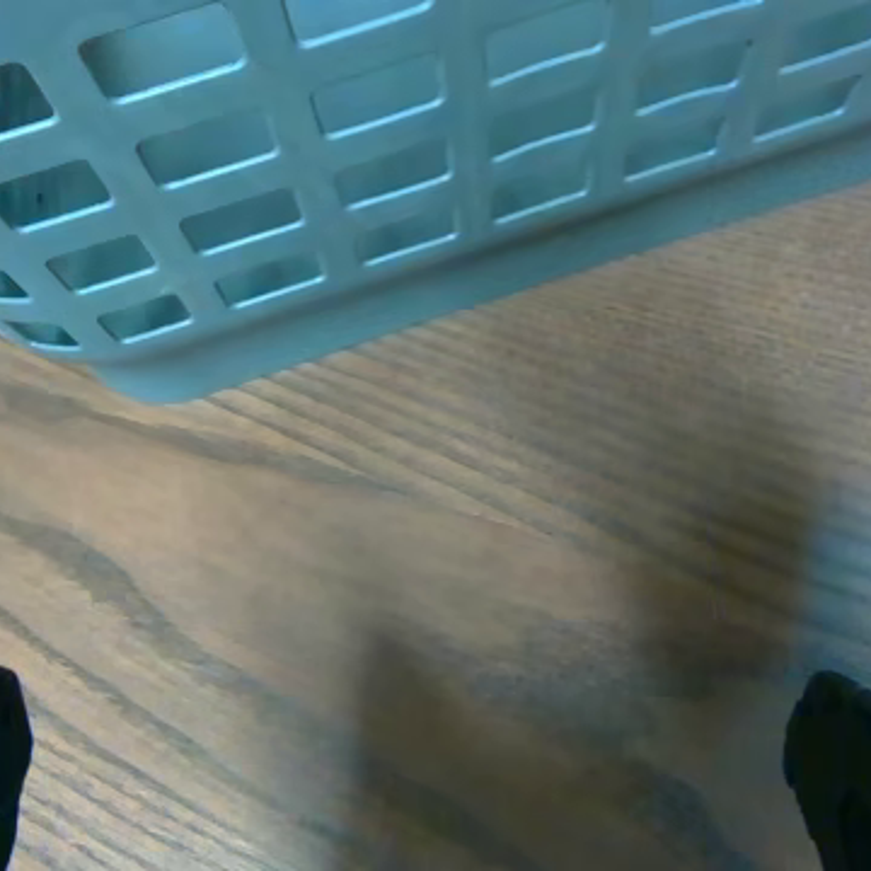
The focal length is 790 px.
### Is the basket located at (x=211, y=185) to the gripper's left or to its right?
Left!

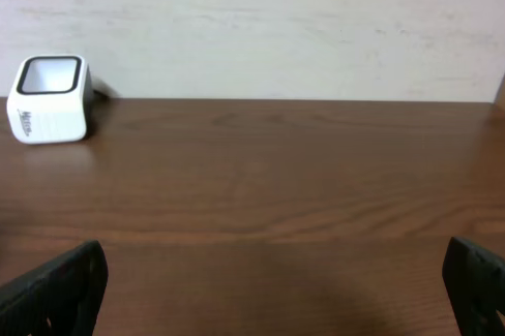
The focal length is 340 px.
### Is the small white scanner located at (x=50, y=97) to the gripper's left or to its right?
Left!

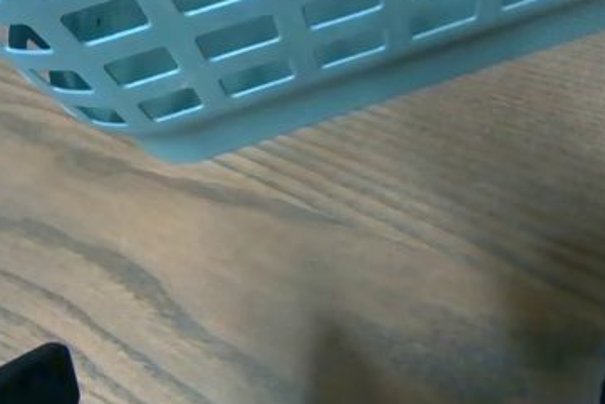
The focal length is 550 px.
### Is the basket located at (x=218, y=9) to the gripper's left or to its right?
Left!

